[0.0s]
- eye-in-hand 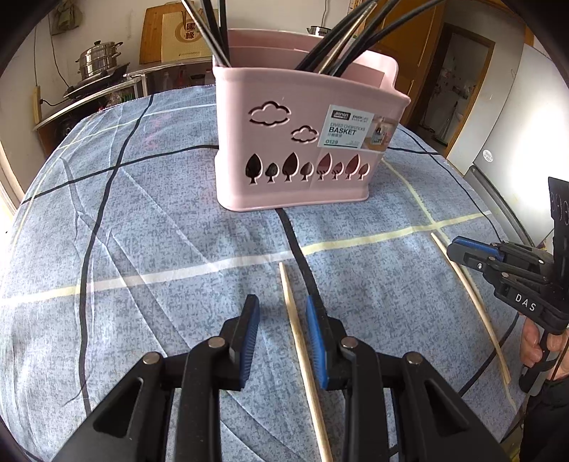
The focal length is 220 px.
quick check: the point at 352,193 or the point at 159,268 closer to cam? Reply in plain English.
The point at 159,268 is the nearer one.

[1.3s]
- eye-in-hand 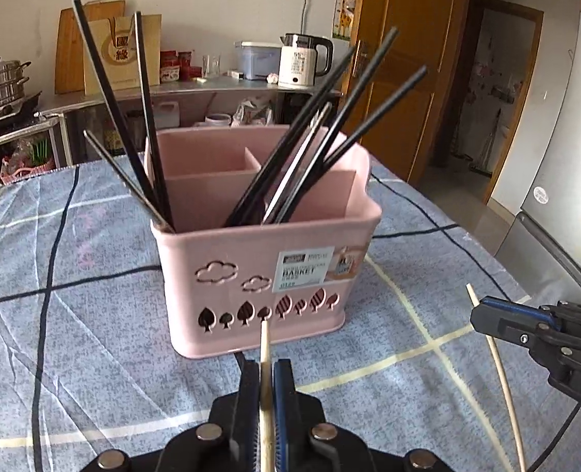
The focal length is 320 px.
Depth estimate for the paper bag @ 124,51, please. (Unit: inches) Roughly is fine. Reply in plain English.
About 38 inches from the camera.

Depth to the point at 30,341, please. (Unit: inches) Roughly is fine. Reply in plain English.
Its depth is about 7 inches.

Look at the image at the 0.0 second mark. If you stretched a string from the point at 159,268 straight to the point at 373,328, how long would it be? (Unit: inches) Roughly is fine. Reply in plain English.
Best guess: 6 inches.

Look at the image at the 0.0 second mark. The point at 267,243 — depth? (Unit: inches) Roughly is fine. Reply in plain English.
6 inches or so.

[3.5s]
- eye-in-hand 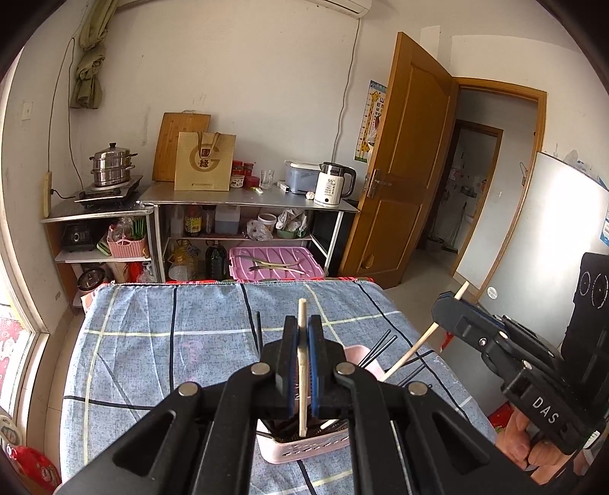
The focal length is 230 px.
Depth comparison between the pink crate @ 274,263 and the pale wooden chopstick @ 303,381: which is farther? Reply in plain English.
The pink crate is the more distant one.

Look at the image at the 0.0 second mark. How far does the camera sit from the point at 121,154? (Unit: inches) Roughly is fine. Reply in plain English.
Close to 8 inches.

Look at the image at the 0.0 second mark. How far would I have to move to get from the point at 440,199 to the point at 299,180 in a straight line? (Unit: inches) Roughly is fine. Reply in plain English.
It comes to 8 inches.

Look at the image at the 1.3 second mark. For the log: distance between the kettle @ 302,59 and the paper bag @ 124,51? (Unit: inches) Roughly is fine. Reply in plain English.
Straight line: 27 inches.

